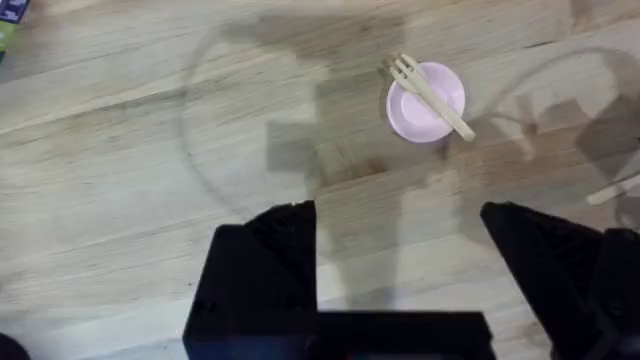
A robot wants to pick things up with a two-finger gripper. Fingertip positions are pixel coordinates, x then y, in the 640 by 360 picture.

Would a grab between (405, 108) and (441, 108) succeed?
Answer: No

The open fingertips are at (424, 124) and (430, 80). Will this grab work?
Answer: No

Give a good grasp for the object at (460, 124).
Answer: [[420, 146], [435, 56]]

